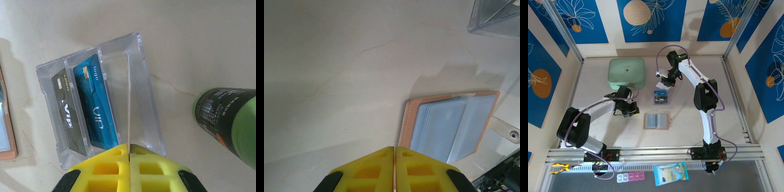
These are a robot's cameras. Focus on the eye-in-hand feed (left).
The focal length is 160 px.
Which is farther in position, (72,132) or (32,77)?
(32,77)

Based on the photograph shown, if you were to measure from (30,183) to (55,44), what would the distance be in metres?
0.184

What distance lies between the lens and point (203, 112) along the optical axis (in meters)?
0.143

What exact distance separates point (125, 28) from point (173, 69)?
70 mm

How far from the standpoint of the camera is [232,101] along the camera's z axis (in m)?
0.107

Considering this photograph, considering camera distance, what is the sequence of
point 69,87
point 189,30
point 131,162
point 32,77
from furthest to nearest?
point 32,77 → point 189,30 → point 69,87 → point 131,162

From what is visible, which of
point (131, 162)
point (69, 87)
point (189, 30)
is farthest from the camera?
point (189, 30)

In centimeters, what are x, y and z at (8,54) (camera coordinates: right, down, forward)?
(-15.1, -5.3, 19.7)

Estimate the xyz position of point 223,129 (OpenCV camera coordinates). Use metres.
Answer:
(0.064, 0.022, 0.106)

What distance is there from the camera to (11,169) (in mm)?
209

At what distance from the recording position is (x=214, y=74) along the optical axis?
0.170m

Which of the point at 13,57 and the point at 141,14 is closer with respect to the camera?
the point at 141,14

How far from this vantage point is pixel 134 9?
6.88 inches

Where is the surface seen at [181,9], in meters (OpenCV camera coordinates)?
(0.058, -0.093, 0.169)

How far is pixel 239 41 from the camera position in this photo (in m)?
0.165

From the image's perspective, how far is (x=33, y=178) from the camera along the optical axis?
8.13 inches

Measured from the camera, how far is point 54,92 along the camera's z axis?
0.181m

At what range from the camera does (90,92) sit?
0.483 feet

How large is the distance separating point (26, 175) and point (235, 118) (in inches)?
9.72

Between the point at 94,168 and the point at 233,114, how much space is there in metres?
0.087

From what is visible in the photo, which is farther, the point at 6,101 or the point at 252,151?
the point at 6,101

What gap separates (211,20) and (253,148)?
0.139m

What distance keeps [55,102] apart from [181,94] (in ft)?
0.479
